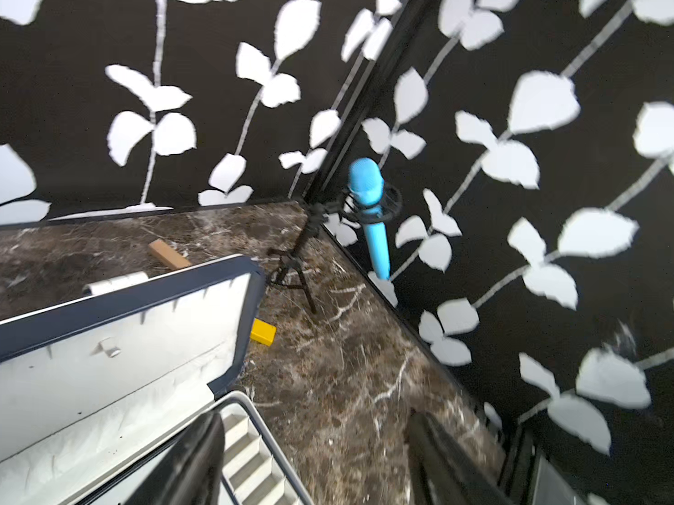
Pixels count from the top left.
Operator: depth from camera for the lid @ column 29, row 401
Robot: 0.202 m.
Operator: Would you need to slide right to line up with the lid @ column 29, row 401? (yes/no)
Robot: No.
Operator: What forward advance puts the fingertips level with the blue microphone @ column 366, row 179?
Robot: 0.363 m.
Operator: The blue microphone @ column 366, row 179 on the left side of the tool? (yes/no)
Robot: No.
